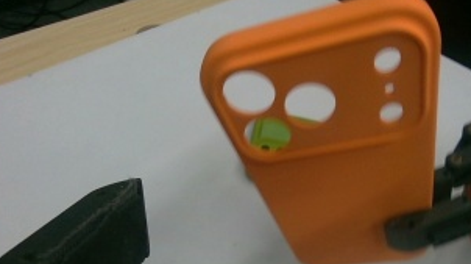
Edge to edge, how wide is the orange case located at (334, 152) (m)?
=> 0.070m
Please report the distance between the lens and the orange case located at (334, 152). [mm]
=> 124mm
